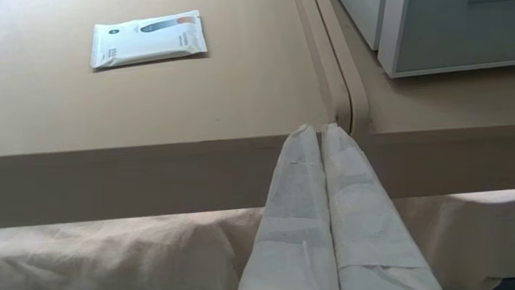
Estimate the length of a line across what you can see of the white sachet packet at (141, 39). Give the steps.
Actual span ≈ 12.4 cm
Endpoints: (92, 47), (202, 31)
Span in pixels = √((202 - 92)² + (47 - 31)²) = 111 px
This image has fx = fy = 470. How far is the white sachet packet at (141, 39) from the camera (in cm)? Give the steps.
Depth = focal length × actual span / span in pixels = 470 × 12.4 / 111 = 52.5 cm
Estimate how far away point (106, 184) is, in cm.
43.8
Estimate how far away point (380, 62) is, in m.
0.48
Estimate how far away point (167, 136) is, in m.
0.42
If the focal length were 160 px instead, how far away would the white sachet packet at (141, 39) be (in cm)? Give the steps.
Depth = focal length × actual span / span in pixels = 160 × 12.4 / 111 = 17.9 cm
